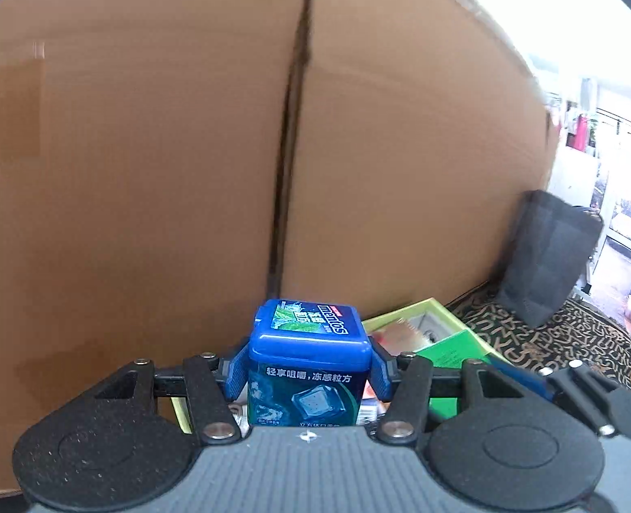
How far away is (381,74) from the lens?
0.722ft

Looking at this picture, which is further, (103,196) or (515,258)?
(515,258)

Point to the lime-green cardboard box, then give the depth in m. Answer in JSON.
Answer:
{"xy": [430, 315], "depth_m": 0.308}

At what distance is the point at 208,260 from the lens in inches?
7.43

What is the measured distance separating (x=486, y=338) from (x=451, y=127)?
11.55 inches

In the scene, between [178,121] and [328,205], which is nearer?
[178,121]

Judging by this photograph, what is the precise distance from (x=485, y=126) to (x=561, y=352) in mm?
374

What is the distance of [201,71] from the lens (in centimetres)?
14.0

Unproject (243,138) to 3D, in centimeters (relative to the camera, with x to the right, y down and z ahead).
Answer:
(-4.4, -7.4, 17.4)

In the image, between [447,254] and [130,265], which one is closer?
[130,265]

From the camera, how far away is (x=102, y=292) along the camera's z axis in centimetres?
14.7

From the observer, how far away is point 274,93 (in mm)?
174

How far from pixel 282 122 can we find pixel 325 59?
0.199 feet

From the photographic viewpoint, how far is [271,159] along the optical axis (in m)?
0.19

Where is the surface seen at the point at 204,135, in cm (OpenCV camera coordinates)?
(-6.4, -7.1, 15.8)

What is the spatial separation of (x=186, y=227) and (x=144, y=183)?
0.04 meters

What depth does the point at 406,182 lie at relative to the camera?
0.948ft

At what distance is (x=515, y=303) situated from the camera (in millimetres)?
474
